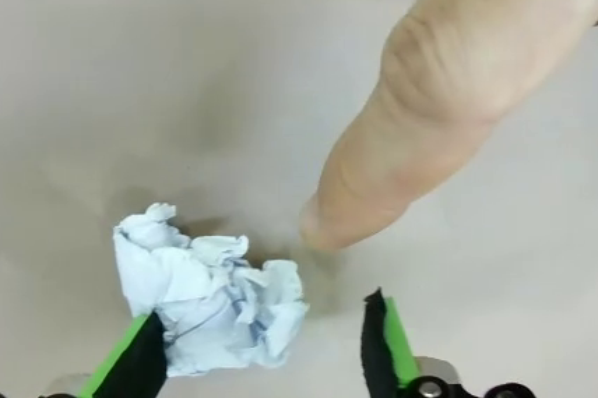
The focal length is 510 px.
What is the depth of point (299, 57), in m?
0.143
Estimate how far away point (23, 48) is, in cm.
12.9
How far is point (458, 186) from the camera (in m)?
0.164
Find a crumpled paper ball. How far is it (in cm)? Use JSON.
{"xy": [206, 296], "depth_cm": 14.1}
